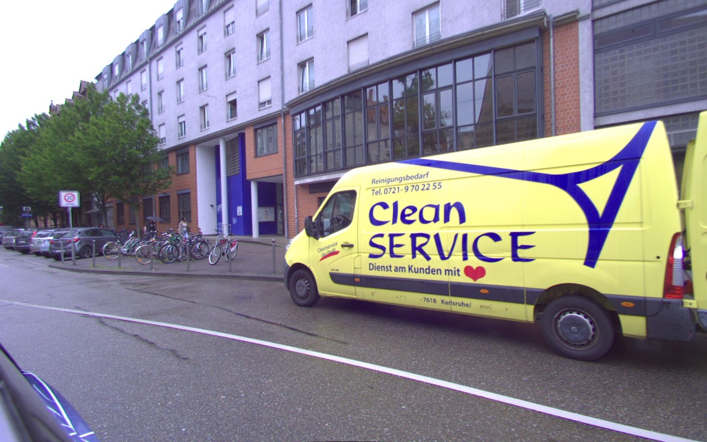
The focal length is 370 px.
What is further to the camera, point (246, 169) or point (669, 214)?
point (246, 169)

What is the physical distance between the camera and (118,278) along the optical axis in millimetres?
11552

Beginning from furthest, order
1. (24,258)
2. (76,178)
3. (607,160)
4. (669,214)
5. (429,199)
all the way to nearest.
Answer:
(76,178) > (24,258) > (429,199) > (607,160) > (669,214)

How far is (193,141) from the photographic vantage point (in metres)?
27.8

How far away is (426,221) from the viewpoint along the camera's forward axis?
5.02 metres

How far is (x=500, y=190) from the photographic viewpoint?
4439 millimetres

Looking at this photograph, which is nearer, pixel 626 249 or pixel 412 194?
pixel 626 249

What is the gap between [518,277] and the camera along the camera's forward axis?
423 cm

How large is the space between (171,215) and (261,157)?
1292 centimetres

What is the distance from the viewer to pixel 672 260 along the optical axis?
339cm

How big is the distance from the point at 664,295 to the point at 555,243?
99 cm

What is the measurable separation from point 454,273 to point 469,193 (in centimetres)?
102

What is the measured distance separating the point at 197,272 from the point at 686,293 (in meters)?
11.3

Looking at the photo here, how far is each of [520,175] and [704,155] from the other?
1.56 meters

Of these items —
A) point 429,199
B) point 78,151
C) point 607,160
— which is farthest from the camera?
point 78,151

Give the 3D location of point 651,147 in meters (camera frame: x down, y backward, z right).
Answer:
(-0.69, -3.60, 2.98)

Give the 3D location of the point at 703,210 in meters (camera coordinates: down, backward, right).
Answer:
(-0.09, -3.30, 3.19)

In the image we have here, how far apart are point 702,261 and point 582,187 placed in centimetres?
115

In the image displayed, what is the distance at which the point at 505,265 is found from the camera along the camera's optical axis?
4.33m

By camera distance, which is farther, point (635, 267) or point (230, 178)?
point (230, 178)

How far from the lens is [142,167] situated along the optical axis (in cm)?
2726

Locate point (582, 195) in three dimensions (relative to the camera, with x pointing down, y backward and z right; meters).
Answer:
(-0.25, -3.89, 2.49)

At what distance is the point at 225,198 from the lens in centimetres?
2582
